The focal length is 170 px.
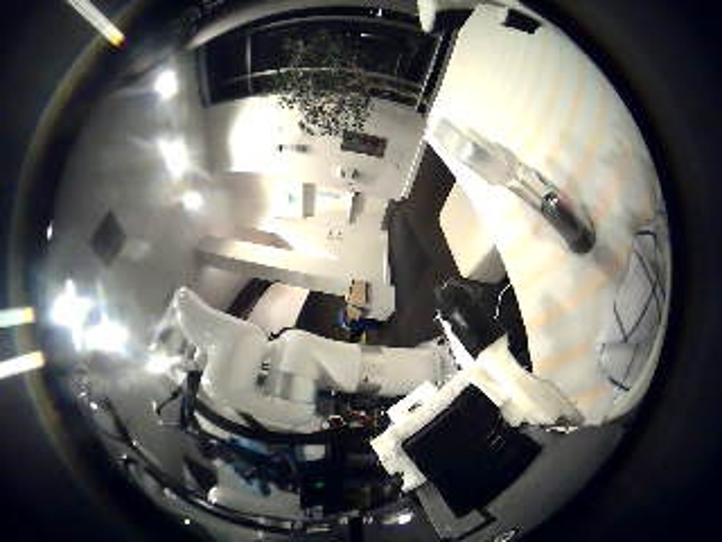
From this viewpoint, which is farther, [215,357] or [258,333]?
[258,333]

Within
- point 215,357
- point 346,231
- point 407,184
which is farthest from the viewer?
point 346,231

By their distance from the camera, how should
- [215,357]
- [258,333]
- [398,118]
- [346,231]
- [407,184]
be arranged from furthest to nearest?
[346,231]
[407,184]
[398,118]
[258,333]
[215,357]

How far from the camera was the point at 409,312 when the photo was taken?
2124 mm

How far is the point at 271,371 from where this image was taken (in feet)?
0.81

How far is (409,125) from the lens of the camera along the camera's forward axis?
2.17 m

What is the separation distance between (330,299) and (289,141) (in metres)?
4.07

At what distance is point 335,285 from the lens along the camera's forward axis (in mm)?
2994

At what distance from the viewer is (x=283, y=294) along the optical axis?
467.1cm

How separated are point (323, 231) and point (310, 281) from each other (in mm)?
1564

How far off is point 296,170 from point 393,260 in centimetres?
254.0

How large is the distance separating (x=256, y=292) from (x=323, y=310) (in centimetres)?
211.1

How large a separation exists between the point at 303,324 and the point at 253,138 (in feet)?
14.51

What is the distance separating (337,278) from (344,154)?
2.17m

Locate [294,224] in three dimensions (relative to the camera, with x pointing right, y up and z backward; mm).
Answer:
(-1596, 1037, -4000)

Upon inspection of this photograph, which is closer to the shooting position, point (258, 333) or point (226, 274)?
point (258, 333)

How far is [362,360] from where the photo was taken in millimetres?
281

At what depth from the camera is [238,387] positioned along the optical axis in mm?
194

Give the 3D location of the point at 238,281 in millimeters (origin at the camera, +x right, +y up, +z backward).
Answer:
(-3466, -415, -4244)

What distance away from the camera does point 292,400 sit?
21.3 centimetres

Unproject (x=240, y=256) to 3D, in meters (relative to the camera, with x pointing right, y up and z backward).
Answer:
(-2.300, 0.201, -2.890)

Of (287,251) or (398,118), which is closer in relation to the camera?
(398,118)

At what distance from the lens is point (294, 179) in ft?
9.84
